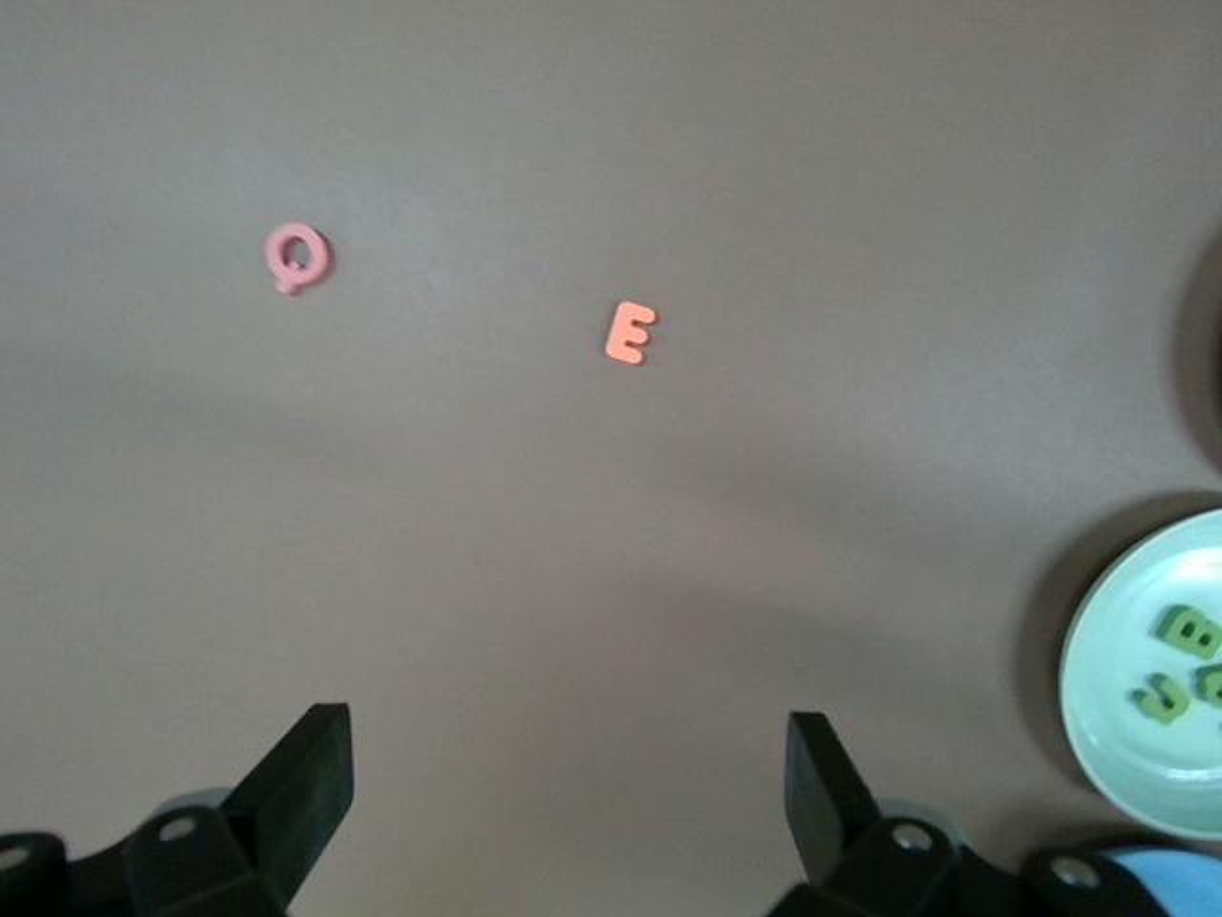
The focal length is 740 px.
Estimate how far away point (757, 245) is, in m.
0.408
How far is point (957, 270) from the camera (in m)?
0.410
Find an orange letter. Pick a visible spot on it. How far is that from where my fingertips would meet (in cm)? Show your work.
Where the fingertips would meet: at (570, 746), depth ≈ 16.4 cm
Orange letter: at (631, 314), depth ≈ 40.7 cm
Forward = object depth − fingertip depth = 40.7 − 16.4 = 24.3 cm
Right of the fingertips ≈ 1.8 cm
Down from the fingertips ≈ -14.6 cm
Distance = √(forward² + right² + down²) = √(24.3² + 1.8² + (-14.6)²) = 28.4 cm
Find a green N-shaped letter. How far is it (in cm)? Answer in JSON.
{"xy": [1186, 629], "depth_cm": 43.2}
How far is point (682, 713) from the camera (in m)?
0.447
